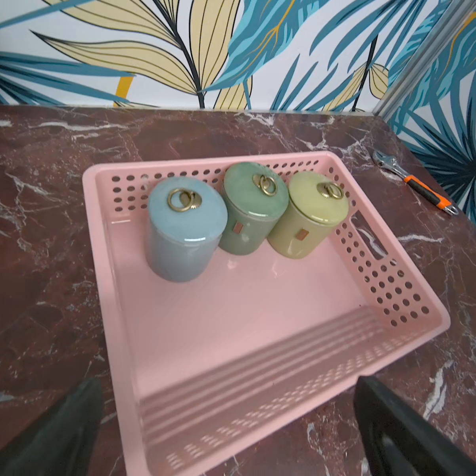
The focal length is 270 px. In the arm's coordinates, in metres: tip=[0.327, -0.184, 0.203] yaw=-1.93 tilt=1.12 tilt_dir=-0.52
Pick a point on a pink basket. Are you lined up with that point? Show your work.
Pink basket: pixel (234, 349)
Spot straight below the gripper: (165, 421)
Offset right in the image ≈ 0.066 m
Offset up in the image ≈ 0.062 m
Image right, in the arm's axes = (cos(yaw), sin(yaw)) = (cos(-1.93), sin(-1.93)) = (-0.352, -0.936)
Image up, in the arm's axes = (-sin(yaw), cos(yaw)) = (0.936, -0.352)
Move = offset right × image right + offset up × image up = 0.066 × (-0.352, -0.936) + 0.062 × (0.936, -0.352) = (0.035, -0.084) m
Target = tip + move = (0.327, -0.184) + (0.035, -0.084) = (0.362, -0.268) m
Distance to move = √(0.035² + (-0.084)²) = 0.091 m
Lined up (within 0.02 m)? 0.091 ≥ 0.02, so no
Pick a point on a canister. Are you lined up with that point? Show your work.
Canister: pixel (187, 207)
Spot straight below the gripper: (165, 421)
Offset right in the image ≈ -0.011 m (measured in the arm's xy plane; from this camera angle, the point appears right of the landing spot)
Offset up in the image ≈ 0.152 m
Image right, in the arm's axes = (cos(yaw), sin(yaw)) = (cos(-1.93), sin(-1.93)) = (-0.352, -0.936)
Image up, in the arm's axes = (-sin(yaw), cos(yaw)) = (0.936, -0.352)
Move = offset right × image right + offset up × image up = -0.011 × (-0.352, -0.936) + 0.152 × (0.936, -0.352) = (0.146, -0.043) m
Target = tip + move = (0.327, -0.184) + (0.146, -0.043) = (0.473, -0.227) m
Distance to move = √(0.146² + (-0.043)²) = 0.152 m
Lined up (within 0.02 m)? 0.152 ≥ 0.02, so no
